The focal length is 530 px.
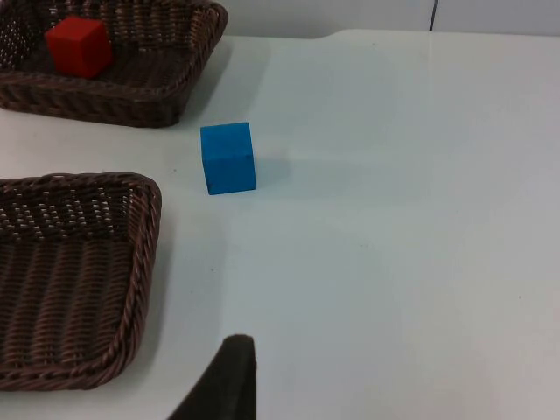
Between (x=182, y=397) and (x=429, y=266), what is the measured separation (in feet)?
0.769

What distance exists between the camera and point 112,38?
0.693 m

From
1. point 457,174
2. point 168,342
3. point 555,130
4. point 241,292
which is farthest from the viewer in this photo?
point 555,130

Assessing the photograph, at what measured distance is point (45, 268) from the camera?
0.472 meters

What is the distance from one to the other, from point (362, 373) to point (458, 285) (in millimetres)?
118

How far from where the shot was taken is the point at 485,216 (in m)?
0.504

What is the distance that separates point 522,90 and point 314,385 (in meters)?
0.439

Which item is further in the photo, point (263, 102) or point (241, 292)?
point (263, 102)

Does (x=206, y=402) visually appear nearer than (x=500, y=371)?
Yes

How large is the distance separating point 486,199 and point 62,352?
40.1 centimetres

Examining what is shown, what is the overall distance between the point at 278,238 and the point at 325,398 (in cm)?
15.7

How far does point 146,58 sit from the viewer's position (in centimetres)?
67.2

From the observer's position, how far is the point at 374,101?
624 millimetres

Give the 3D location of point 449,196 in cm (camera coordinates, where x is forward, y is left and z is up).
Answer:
(52.2, -16.6, 2.8)

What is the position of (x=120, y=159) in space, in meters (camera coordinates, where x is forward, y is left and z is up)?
(0.575, 0.170, 0.070)

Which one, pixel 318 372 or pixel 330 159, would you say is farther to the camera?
pixel 330 159

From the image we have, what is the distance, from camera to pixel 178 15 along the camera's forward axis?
657mm

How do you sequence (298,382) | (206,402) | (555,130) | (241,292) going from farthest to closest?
(555,130) > (241,292) > (298,382) > (206,402)

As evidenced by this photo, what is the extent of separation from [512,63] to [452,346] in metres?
0.409

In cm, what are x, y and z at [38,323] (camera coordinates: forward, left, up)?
(43.5, 19.4, -7.9)

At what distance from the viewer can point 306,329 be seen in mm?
433

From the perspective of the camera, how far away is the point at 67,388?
1.165ft

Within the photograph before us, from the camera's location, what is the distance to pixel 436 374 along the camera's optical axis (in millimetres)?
405
